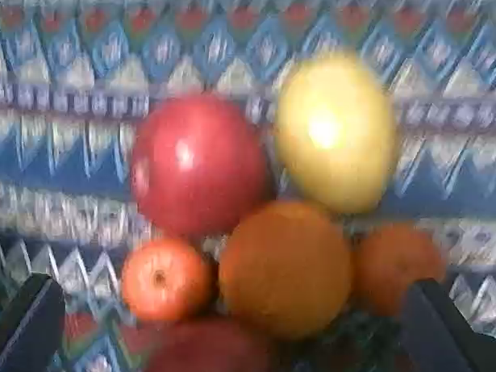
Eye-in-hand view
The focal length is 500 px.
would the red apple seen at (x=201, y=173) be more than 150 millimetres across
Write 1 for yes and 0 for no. 0
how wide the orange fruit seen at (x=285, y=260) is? 60 millimetres.
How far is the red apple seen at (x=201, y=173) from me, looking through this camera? 227 millimetres.
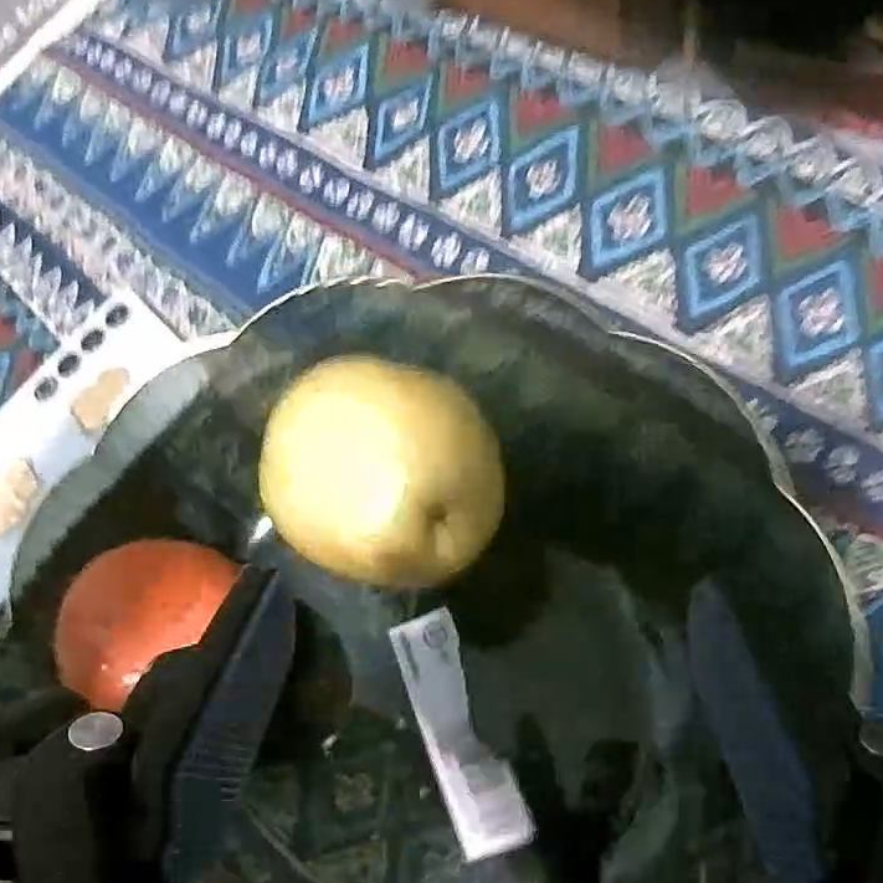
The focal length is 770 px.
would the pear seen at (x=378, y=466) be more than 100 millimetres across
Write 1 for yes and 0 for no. 0
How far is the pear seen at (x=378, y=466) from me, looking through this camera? 192 millimetres.
